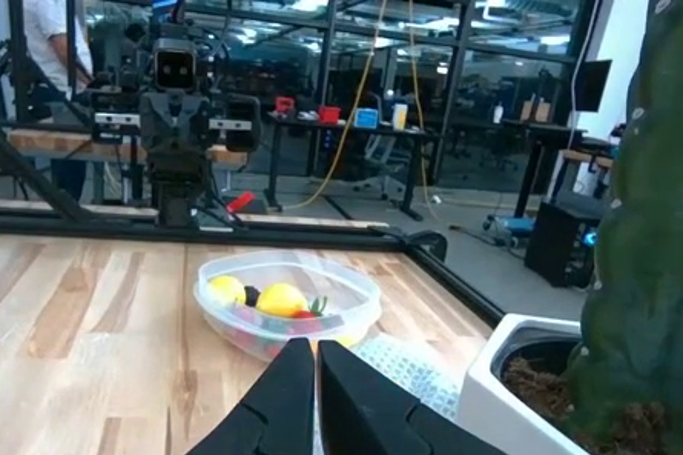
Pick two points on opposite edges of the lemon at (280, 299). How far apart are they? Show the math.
Physical size: about 4.8 cm
Endpoints: (258, 299), (306, 299)
Apparent size = 306 - 258 = 48 px
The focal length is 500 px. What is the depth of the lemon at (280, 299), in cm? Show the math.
Depth = focal length * physical size / apparent size = 500 * 4.8 / 48 = 50.0 cm
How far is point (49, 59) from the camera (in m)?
2.37
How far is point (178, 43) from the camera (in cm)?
54.0
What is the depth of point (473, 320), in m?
0.59
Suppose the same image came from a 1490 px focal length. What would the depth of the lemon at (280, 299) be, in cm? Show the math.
Depth = focal length * physical size / apparent size = 1490 * 4.8 / 48 = 149.0 cm
